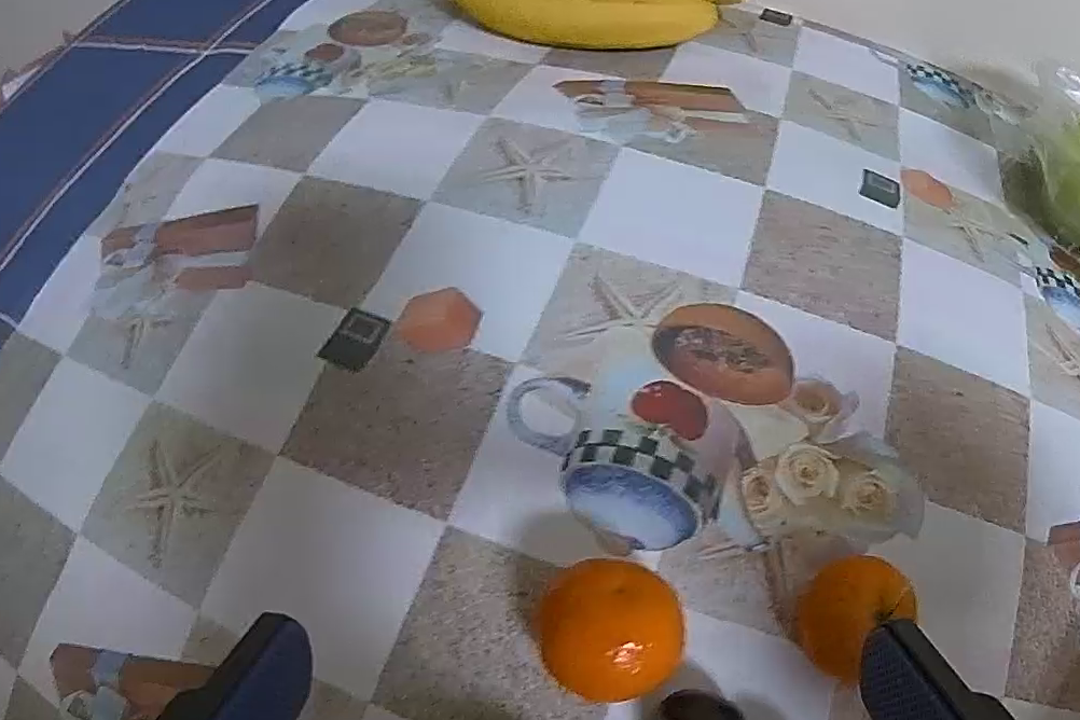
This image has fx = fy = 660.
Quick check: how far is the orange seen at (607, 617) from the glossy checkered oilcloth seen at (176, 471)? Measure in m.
0.16 meters
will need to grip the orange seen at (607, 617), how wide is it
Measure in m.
It's about 0.04 meters across.
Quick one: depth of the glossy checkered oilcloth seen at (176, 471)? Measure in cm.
I'd estimate 21 centimeters.
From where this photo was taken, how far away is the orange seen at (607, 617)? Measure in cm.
About 16 centimeters.
